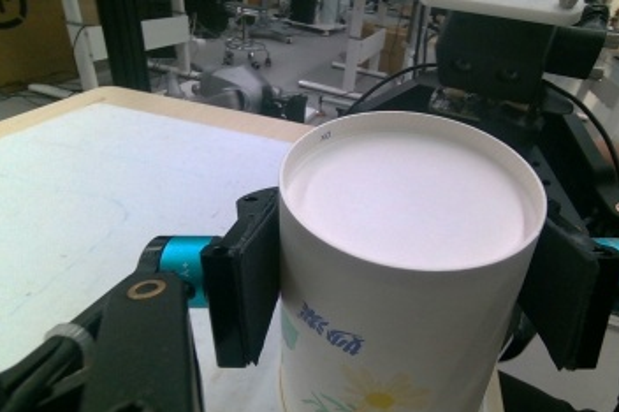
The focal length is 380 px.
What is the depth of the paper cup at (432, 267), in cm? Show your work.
True size: about 5.3 cm
Opposite edges: (282, 267), (526, 267)
Size in pixels = 526 - 282 = 244 px
Depth = focal length * true size / size in pixels = 380 * 5.3 / 244 = 8.3 cm
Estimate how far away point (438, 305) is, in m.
0.07
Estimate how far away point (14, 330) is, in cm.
22.8
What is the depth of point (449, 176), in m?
0.09
